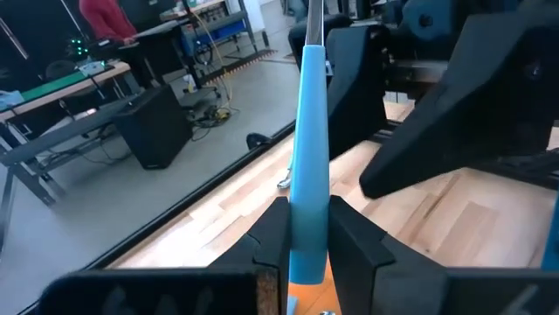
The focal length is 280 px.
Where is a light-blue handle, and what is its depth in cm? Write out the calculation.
Location: (309, 198)
Edges: (308, 284), (311, 46)
Size in pixels = sqrt((311 - 308)^2 + (284 - 46)^2) = 238 px
Physical size: about 9.2 cm
Depth = focal length * physical size / size in pixels = 280 * 9.2 / 238 = 10.8 cm
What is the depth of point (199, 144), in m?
2.938
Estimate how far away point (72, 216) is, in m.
2.444
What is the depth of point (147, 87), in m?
3.229
